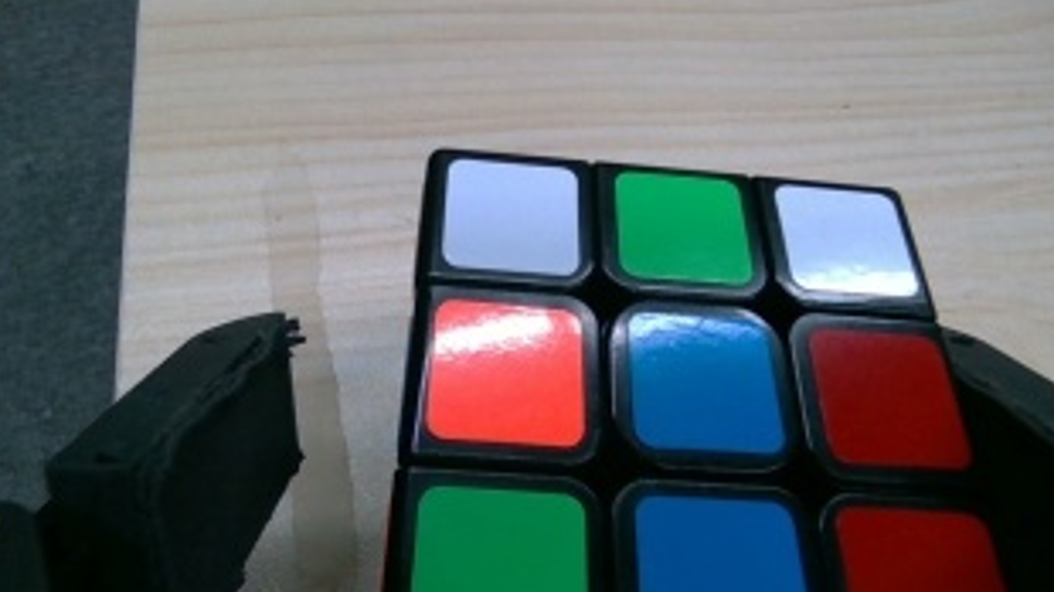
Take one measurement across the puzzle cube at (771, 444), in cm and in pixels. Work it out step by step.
True size ≈ 5.1 cm
Endpoints: (400, 430), (978, 452)
Apparent size = √((978 − 400)² + (452 − 430)²) = 578 px
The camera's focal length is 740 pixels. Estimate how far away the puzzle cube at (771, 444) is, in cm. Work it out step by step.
Distance = focal length × true size ÷ apparent size = 740 × 5.1 ÷ 578 = 6.5 cm
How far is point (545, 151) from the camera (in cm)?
16.2
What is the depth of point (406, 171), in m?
0.15
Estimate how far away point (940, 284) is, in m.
0.16
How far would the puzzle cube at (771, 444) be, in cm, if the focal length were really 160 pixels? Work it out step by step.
Distance = focal length × true size ÷ apparent size = 160 × 5.1 ÷ 578 = 1.4 cm
